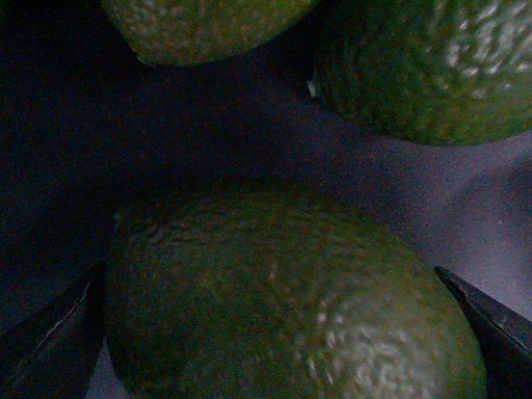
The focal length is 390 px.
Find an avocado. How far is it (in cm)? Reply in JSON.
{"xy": [285, 304], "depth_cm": 6.2}
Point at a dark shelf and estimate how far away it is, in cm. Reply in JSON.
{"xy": [219, 140], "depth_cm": 11.3}
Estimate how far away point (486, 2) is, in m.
0.06
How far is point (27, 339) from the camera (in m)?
0.07
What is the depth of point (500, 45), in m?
0.06
